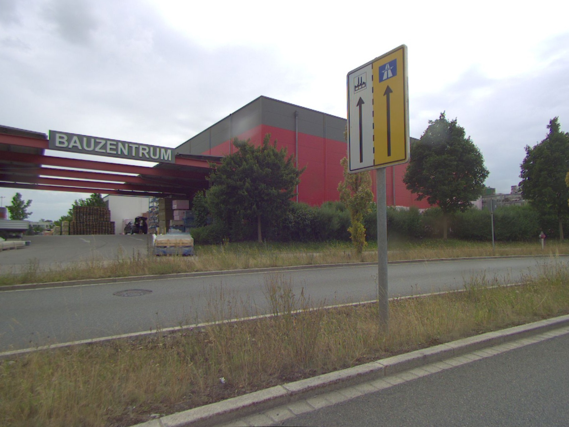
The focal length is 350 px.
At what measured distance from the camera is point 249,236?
22.1m

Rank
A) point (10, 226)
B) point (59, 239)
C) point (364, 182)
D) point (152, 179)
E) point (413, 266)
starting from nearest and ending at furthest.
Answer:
point (413, 266)
point (364, 182)
point (10, 226)
point (59, 239)
point (152, 179)

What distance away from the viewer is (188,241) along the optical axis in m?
16.3

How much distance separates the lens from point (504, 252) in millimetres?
16071

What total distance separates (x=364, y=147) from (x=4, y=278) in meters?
7.98

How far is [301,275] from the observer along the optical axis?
9632 mm

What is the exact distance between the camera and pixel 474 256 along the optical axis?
1508cm

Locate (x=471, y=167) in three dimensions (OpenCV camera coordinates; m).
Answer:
(13.04, -3.11, 24.76)

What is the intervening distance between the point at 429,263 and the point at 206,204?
49.5 ft

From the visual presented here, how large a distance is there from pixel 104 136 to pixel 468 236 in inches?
1078

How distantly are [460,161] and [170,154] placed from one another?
20.2 metres

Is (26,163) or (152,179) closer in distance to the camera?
(26,163)

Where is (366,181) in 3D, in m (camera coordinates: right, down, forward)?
(3.47, -1.28, 14.86)

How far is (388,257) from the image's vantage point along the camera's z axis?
1316cm

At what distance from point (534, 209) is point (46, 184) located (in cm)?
4830

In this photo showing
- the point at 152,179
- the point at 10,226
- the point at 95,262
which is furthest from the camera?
the point at 152,179

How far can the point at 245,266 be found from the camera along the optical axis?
10.5 m

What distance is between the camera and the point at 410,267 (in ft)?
38.2

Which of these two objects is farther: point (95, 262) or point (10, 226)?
point (10, 226)

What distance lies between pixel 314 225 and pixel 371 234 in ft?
14.3

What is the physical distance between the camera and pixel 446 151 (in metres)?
25.2

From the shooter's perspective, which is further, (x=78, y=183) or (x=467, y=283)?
(x=78, y=183)

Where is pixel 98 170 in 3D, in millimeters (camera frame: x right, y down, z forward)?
(-16456, -3604, 30587)
